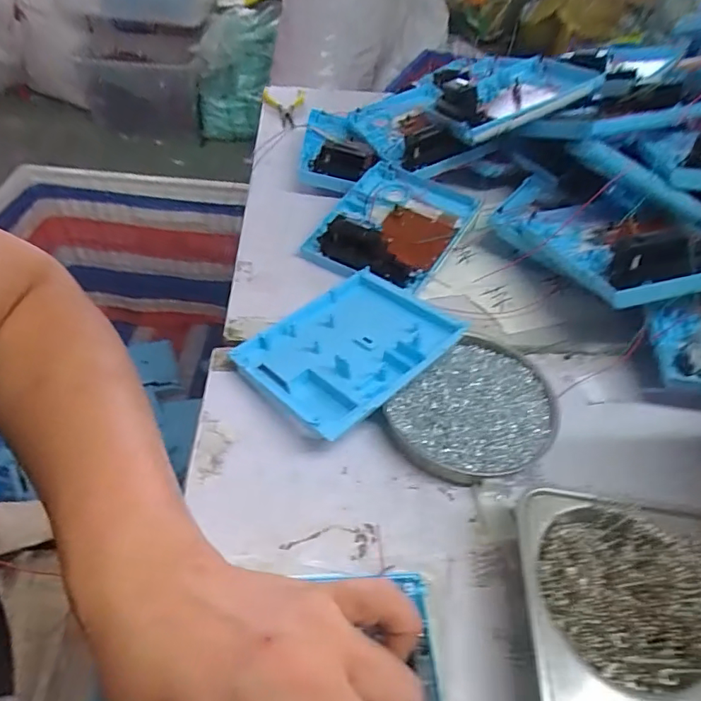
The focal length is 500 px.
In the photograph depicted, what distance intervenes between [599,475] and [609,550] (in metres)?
0.10

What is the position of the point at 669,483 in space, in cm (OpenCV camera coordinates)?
(24.6, 10.3, 38.6)

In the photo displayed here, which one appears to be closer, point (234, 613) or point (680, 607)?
point (234, 613)

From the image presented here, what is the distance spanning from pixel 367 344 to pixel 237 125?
6.150 feet

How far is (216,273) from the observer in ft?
4.02

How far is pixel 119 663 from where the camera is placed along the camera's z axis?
18.4 cm

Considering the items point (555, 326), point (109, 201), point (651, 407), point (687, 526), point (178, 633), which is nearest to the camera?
point (178, 633)

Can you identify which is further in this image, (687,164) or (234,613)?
(687,164)

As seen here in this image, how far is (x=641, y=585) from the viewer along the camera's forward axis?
0.28 metres

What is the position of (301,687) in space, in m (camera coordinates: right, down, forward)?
(-0.017, 0.115, 0.170)

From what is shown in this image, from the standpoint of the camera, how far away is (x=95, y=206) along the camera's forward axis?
112.2 cm

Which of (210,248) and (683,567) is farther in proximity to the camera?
(210,248)

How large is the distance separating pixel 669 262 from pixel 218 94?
200.7 cm

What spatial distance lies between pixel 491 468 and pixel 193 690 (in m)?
0.24

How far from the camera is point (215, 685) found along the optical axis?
171 mm

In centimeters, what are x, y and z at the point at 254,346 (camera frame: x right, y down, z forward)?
(-8.1, -0.3, 42.6)

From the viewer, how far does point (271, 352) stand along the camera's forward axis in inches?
16.78

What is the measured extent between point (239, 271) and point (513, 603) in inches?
14.45

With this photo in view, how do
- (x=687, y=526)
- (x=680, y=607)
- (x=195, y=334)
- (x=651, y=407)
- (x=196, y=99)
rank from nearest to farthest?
(x=680, y=607)
(x=687, y=526)
(x=651, y=407)
(x=195, y=334)
(x=196, y=99)

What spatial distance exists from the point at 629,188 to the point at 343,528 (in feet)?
1.33

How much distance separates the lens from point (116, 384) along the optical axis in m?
0.28

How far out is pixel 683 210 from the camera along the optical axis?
1.507 ft

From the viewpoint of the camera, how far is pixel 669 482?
38.6 cm
